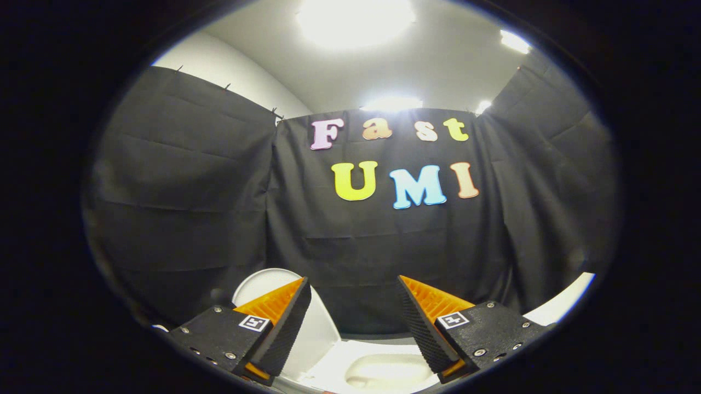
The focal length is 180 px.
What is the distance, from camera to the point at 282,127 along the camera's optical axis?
1322 millimetres

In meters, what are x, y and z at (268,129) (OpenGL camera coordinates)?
(-0.733, 0.709, -1.245)

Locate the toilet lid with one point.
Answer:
(321, 328)

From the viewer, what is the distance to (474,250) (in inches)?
39.16

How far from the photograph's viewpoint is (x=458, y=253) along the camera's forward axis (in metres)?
1.01

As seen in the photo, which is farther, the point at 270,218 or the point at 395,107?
the point at 395,107

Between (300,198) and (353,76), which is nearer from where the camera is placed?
(300,198)

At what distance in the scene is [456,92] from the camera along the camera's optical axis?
6.740ft

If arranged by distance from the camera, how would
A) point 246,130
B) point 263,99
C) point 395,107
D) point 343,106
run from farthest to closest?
1. point 343,106
2. point 263,99
3. point 395,107
4. point 246,130

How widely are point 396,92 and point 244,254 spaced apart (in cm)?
317.3

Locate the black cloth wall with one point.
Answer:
[180,218]

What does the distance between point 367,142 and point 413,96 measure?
2.12m

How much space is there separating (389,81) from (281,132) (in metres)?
2.06

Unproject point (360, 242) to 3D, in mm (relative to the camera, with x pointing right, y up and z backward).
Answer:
(19, -270, -1097)

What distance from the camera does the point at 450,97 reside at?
220.9 centimetres

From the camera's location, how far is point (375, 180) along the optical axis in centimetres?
118.5

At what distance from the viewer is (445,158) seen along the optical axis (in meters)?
1.16

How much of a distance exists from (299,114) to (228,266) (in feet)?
9.28

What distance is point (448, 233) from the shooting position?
1052 millimetres

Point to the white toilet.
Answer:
(383, 370)
